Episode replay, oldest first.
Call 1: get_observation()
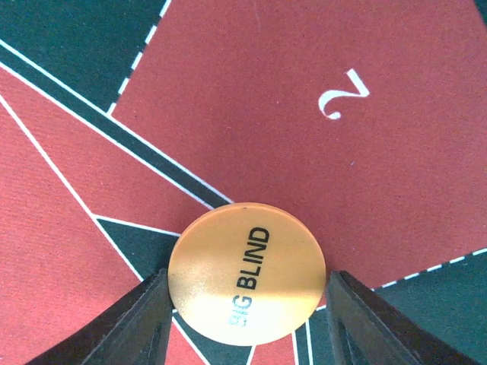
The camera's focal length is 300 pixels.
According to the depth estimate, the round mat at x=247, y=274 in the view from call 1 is 90 mm from the camera.
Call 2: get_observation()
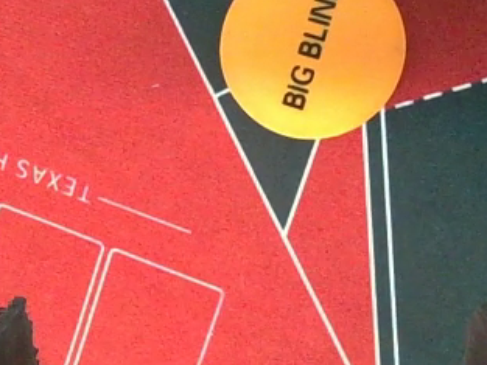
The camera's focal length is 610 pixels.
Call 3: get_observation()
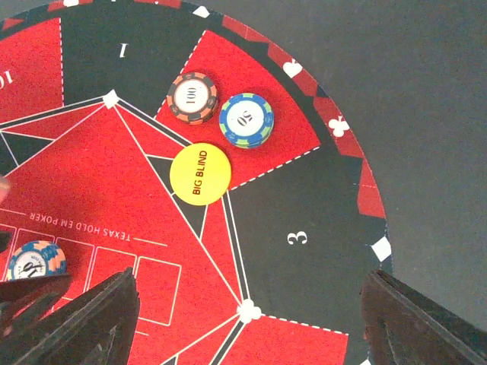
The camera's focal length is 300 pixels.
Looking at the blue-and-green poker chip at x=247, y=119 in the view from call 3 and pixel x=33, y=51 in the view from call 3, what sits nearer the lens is the blue-and-green poker chip at x=247, y=119 in the view from call 3.
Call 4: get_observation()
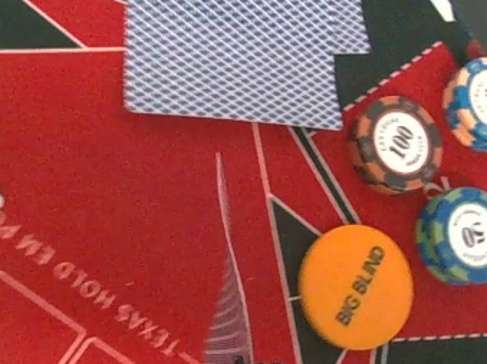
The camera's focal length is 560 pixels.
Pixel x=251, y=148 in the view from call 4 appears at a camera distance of 218 mm.
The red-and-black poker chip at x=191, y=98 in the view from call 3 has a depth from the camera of 233 mm.
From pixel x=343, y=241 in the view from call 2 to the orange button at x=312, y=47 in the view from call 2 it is 53 mm.
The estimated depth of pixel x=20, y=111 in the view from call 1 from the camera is 81 mm.
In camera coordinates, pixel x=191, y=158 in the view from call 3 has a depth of 233 mm.
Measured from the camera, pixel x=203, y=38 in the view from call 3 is 250 mm away.
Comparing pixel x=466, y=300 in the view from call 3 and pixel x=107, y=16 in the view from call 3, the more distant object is pixel x=107, y=16 in the view from call 3.
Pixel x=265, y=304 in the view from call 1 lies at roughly 92 mm from the camera.
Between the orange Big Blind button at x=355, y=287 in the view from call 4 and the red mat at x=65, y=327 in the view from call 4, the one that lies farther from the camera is the orange Big Blind button.
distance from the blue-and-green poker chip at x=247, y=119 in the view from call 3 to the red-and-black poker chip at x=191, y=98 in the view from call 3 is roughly 49 mm
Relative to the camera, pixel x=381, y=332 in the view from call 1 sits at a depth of 59 mm.
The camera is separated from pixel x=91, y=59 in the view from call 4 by 203 mm.
